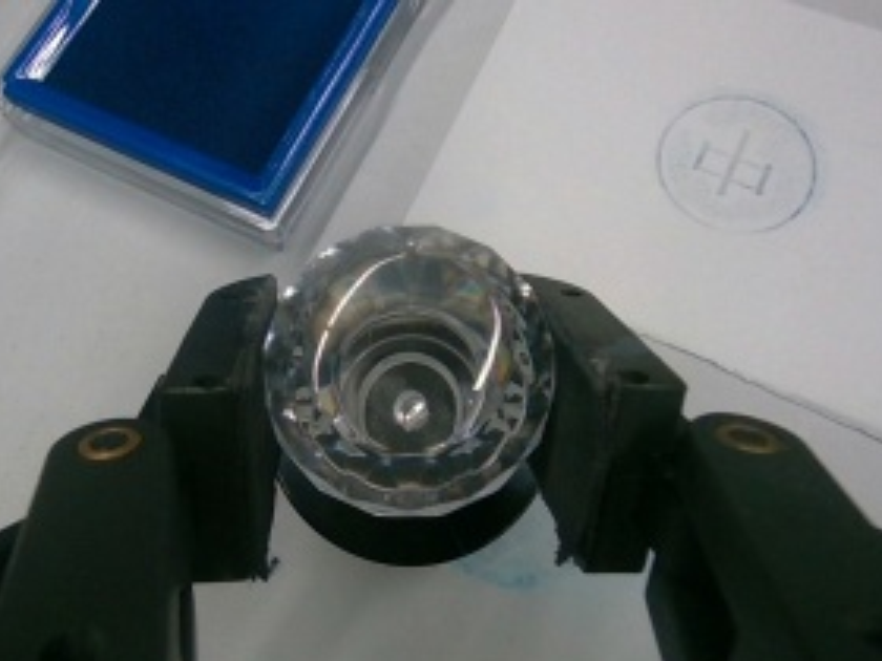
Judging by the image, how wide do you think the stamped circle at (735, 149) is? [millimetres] 39 millimetres
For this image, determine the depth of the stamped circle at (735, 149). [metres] 0.176 metres
